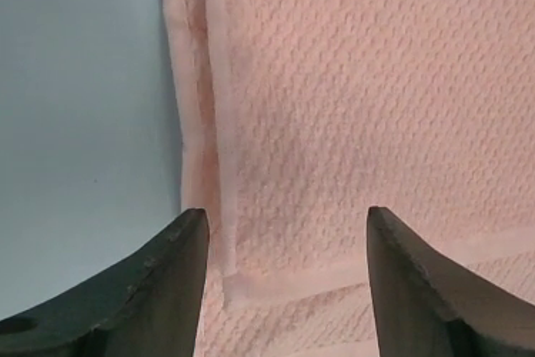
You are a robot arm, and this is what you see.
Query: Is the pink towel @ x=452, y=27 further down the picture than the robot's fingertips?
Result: No.
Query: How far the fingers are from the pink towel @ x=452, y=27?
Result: Approximately 0.120 metres.
